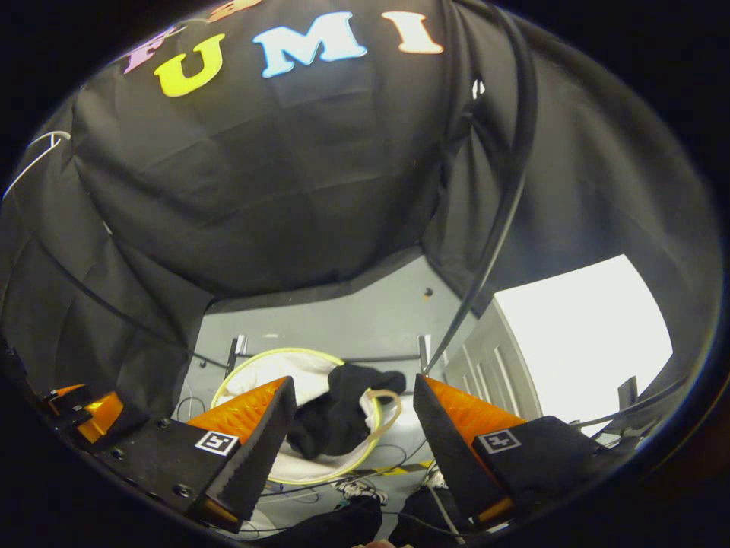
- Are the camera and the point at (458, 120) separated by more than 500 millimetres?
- yes
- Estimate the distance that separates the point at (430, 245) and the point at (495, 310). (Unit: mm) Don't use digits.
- eight hundred eighty-six millimetres
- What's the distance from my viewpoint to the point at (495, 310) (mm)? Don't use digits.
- four hundred seven millimetres
